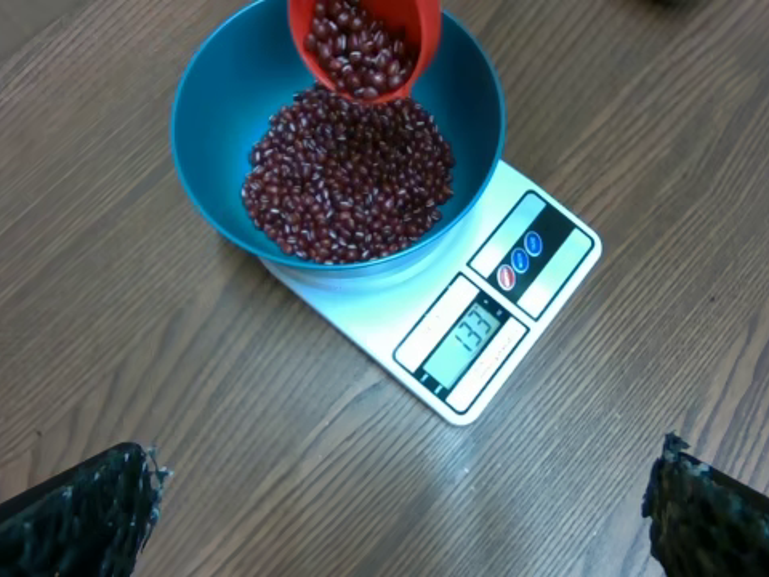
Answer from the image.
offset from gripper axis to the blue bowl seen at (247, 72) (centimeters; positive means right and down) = (-9.2, -5.3)
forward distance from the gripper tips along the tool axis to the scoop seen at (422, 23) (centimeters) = 15.0
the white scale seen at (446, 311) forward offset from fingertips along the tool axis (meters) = 0.204
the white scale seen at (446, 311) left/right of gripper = right
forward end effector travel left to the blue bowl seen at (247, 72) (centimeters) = 25.2
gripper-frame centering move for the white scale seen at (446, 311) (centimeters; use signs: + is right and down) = (2.3, 7.7)
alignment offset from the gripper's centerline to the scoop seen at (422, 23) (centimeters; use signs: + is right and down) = (0.6, -7.7)
